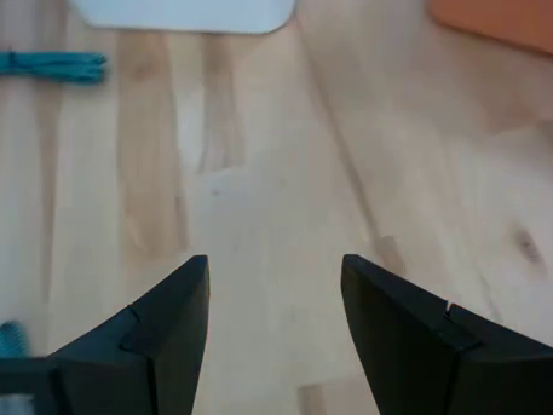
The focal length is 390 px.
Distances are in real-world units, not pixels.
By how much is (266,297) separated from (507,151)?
157mm

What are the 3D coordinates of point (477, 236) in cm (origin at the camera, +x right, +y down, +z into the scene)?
(10.3, 1.5, 21.0)

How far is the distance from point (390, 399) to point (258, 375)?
113mm

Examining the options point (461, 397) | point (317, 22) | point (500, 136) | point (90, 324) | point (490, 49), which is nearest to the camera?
point (461, 397)

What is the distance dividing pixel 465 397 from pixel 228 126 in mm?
218

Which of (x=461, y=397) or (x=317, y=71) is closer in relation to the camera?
(x=461, y=397)

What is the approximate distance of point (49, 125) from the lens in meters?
0.273

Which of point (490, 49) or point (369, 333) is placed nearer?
point (369, 333)

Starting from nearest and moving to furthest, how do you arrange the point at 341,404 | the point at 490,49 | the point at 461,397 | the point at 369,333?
the point at 461,397
the point at 369,333
the point at 341,404
the point at 490,49

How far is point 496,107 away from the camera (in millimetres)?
242

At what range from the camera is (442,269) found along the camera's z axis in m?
0.204

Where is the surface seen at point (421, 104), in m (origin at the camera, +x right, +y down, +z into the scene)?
(0.088, -0.063, 0.248)

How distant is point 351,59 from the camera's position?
0.884ft

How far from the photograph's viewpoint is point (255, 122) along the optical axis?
0.836 ft

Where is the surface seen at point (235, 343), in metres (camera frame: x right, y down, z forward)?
(-0.021, 0.068, 0.197)

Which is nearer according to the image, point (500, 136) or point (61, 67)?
point (500, 136)

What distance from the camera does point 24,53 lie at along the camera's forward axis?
286 millimetres

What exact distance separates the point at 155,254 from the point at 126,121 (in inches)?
4.07

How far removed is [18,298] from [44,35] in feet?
0.737

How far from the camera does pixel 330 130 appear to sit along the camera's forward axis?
0.247 meters

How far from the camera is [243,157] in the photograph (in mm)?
244

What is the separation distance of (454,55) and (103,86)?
9.59 inches

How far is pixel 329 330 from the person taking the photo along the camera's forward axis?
196mm
